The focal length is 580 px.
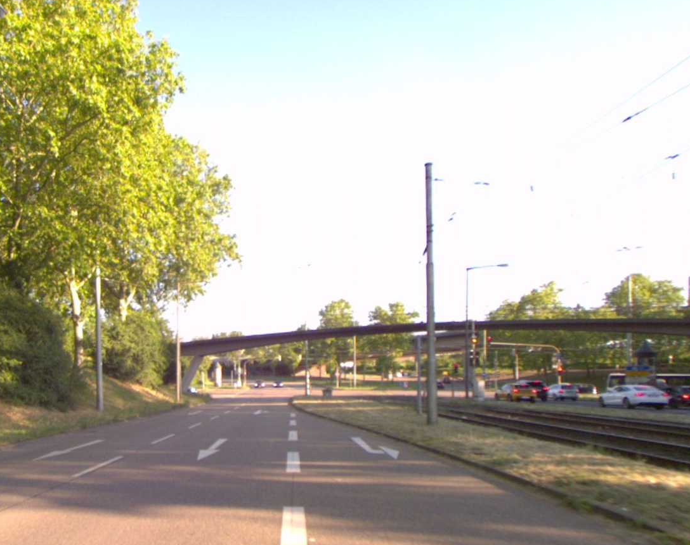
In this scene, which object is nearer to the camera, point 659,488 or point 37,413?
point 659,488

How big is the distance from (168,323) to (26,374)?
26.6 metres

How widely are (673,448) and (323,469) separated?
30.4 ft

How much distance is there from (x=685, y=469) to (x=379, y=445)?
6.22 metres

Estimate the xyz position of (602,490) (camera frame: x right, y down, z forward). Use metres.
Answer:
(3.27, 2.92, 8.33)

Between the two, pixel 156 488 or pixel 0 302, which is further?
pixel 0 302

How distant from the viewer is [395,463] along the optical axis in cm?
1219

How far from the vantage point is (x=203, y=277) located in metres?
48.5

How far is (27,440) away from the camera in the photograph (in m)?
14.9

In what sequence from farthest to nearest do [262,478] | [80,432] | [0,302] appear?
[0,302] > [80,432] > [262,478]

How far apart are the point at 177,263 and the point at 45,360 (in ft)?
99.5

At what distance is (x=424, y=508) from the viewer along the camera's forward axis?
7.87 m

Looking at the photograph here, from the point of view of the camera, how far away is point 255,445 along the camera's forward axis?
50.9ft

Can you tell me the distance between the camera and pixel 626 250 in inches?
2537

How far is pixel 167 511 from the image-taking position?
7034 mm

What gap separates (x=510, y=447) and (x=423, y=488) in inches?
194

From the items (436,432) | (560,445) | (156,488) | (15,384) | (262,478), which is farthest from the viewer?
(15,384)

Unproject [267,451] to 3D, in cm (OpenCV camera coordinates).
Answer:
(-194, 443, 1407)

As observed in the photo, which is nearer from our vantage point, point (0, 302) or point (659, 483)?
point (659, 483)

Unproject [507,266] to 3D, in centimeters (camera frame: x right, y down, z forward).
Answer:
(1106, -6, 4793)

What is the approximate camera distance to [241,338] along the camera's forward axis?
5581 centimetres

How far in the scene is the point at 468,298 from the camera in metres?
47.7

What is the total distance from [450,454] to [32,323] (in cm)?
1984
